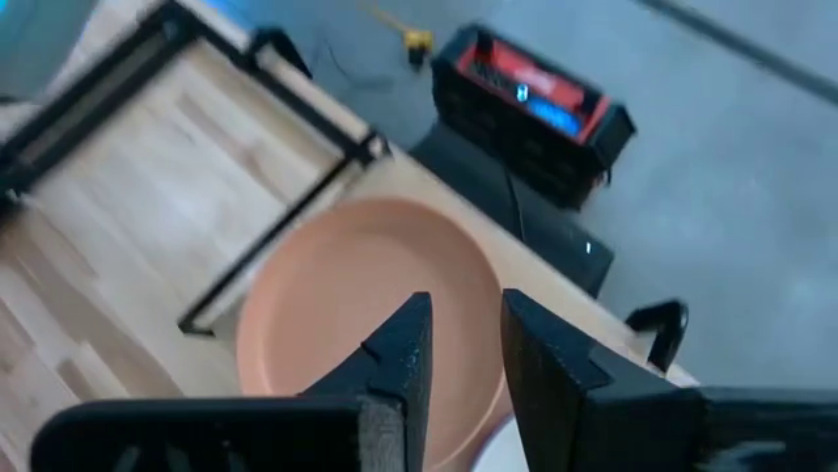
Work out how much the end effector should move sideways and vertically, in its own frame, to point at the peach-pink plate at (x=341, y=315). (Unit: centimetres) Left by 7.6 cm, then down by 11.1 cm.
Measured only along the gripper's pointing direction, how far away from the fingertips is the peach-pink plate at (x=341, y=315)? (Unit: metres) Approx. 0.182 m.
